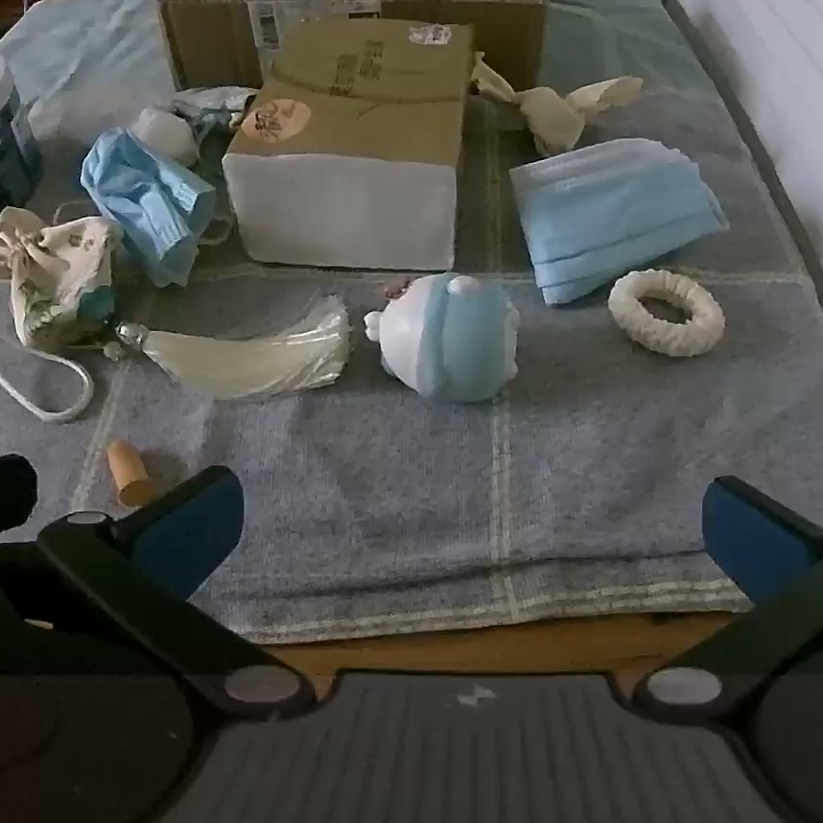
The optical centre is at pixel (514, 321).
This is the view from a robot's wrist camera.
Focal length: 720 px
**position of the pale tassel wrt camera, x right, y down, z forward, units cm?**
(-8.7, 1.8, 25.8)

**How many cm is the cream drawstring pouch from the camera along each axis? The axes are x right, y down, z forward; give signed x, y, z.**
(-18.6, -1.7, 26.6)

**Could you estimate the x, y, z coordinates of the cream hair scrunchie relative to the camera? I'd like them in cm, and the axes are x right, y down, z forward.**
(7.4, 0.0, 29.3)

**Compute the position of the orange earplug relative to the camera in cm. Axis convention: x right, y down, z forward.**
(-12.5, 5.5, 22.3)

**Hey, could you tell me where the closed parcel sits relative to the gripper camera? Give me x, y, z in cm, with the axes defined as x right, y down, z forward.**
(-5.3, -6.5, 26.9)

